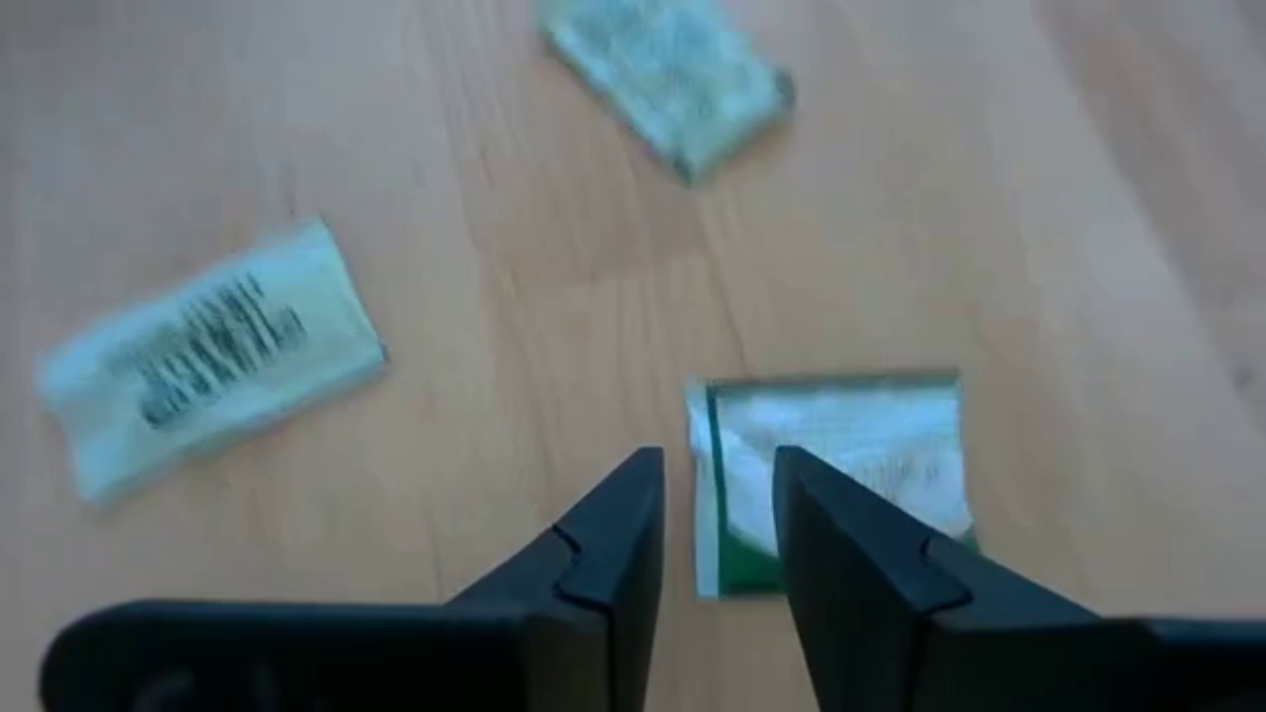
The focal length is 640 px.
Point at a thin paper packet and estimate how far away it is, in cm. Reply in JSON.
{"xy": [248, 345], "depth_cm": 12.7}
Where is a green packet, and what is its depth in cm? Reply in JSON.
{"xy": [873, 422], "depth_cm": 12.5}
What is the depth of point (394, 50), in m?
0.147
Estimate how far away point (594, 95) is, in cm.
14.4
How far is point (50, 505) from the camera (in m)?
0.119
